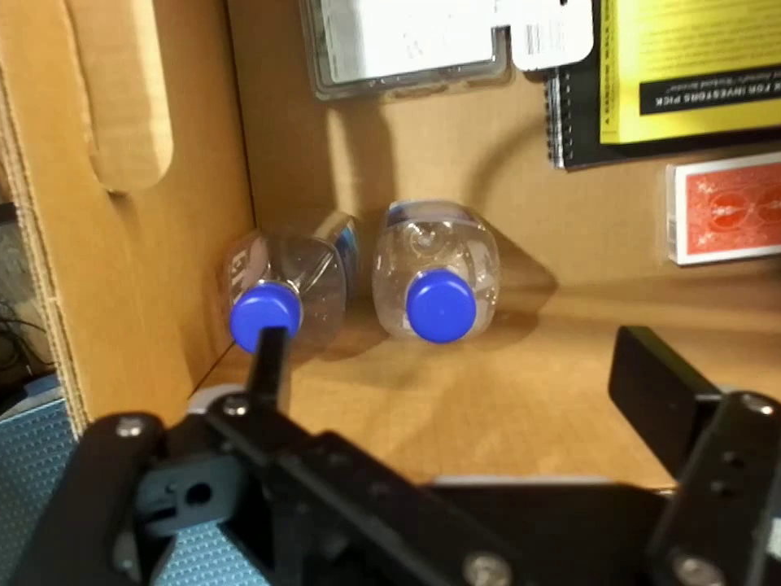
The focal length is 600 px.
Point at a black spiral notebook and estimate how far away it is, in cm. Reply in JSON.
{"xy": [577, 149], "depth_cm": 39.4}
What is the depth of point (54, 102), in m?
0.20
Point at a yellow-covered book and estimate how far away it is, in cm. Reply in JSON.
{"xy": [717, 66], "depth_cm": 34.5}
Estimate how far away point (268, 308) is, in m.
0.27
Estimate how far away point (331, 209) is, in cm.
43.5
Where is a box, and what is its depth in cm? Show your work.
Position in the image: (747, 202)
Opposite edges: (746, 157), (758, 256)
Size in the image = √((758 - 746)² + (256 - 157)²) = 100 px
Real size ≈ 6.5 cm
Distance = focal length · real size / size in the image = 600 · 6.5 / 100 = 39.0 cm
